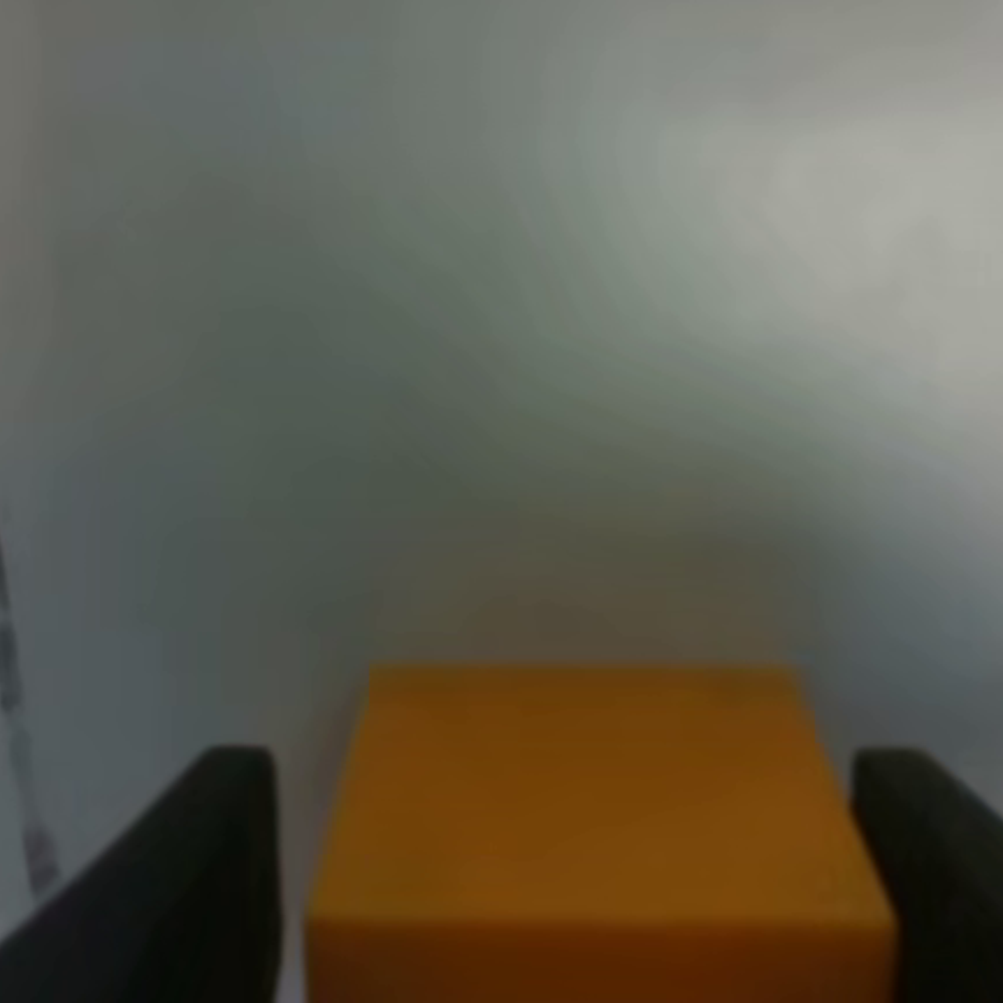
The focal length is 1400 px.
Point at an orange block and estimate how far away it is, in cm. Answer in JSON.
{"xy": [551, 834], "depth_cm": 10.7}
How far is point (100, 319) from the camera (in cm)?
12.2
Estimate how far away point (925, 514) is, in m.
0.13
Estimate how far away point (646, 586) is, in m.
0.13
